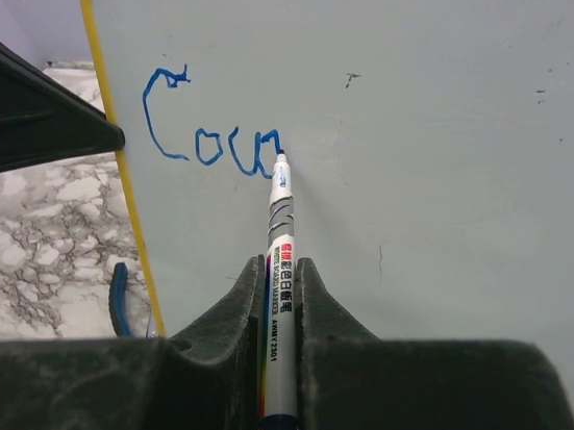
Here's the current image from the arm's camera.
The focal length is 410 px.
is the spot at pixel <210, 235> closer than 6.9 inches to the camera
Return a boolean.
false
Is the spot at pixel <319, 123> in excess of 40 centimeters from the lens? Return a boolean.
false
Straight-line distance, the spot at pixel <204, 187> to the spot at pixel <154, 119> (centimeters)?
~4.4 centimeters
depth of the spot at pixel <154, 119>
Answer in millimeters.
~215 millimeters
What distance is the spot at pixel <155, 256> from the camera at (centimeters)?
~26.1 centimeters
